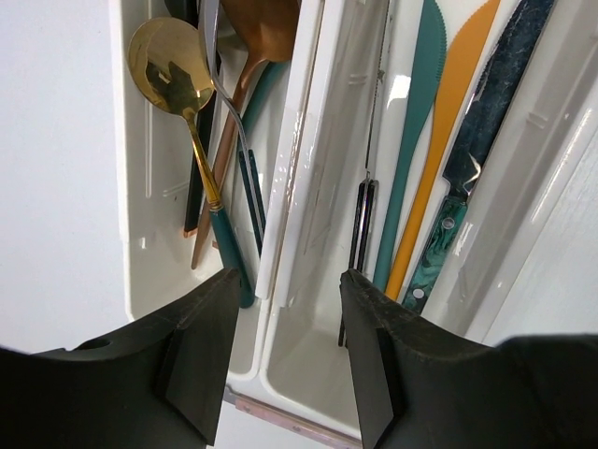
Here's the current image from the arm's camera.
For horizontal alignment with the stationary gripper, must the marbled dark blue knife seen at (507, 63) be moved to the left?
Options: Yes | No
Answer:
Yes
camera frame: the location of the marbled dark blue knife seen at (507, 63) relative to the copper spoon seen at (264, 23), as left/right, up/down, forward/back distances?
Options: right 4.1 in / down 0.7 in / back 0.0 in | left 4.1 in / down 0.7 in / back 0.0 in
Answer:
right 4.1 in / down 0.7 in / back 0.0 in
